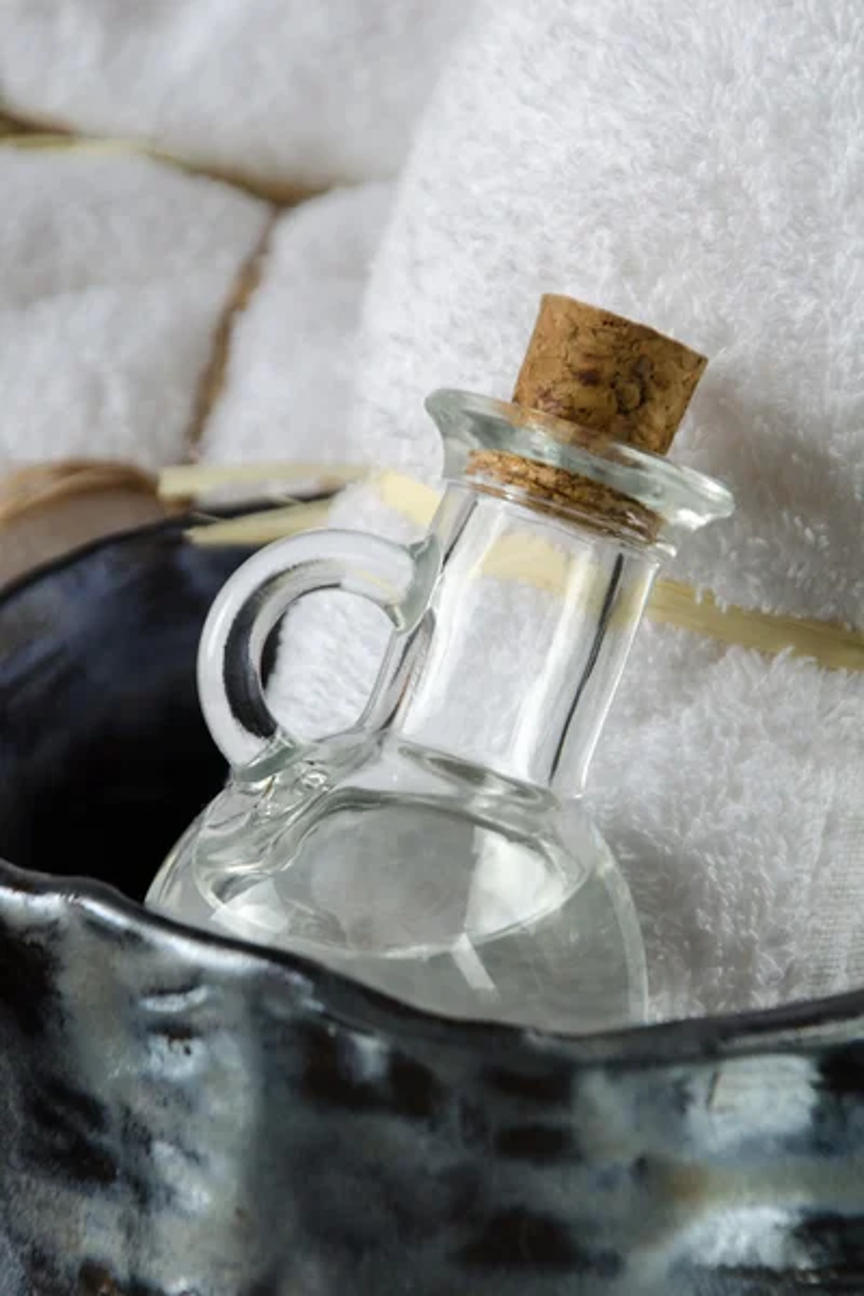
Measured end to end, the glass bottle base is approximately 6.6 cm.
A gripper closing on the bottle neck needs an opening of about 3.2 cm.
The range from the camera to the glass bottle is 34.8 cm.
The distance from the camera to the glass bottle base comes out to 31.5 cm.
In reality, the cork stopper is 2.4 cm wide.
